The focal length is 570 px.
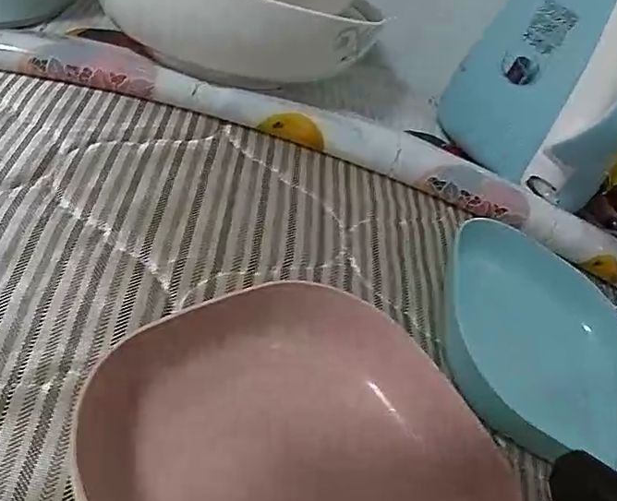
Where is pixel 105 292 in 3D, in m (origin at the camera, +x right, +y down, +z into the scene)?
(-0.081, 0.015, 0.217)

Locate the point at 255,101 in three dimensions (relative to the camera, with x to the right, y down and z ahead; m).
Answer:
(-0.028, -0.088, 0.325)

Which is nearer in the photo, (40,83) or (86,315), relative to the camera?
(86,315)

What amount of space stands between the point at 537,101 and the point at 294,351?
0.911 ft

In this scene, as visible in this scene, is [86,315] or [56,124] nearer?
[86,315]

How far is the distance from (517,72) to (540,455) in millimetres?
263

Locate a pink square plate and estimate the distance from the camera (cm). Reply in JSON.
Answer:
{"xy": [292, 489], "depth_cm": 17.5}

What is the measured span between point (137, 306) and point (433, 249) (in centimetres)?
17.9

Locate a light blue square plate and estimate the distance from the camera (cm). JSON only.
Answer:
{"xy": [541, 351], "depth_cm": 30.1}

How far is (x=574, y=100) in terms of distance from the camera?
0.355 m

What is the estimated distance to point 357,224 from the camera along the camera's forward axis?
313 millimetres

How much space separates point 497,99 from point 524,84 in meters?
0.025

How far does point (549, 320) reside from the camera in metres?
0.322

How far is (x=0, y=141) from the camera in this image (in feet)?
0.849

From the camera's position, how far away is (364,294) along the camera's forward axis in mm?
274

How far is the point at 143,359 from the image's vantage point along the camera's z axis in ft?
0.551

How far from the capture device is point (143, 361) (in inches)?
6.62

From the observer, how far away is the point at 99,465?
0.459 ft

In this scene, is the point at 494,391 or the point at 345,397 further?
the point at 494,391
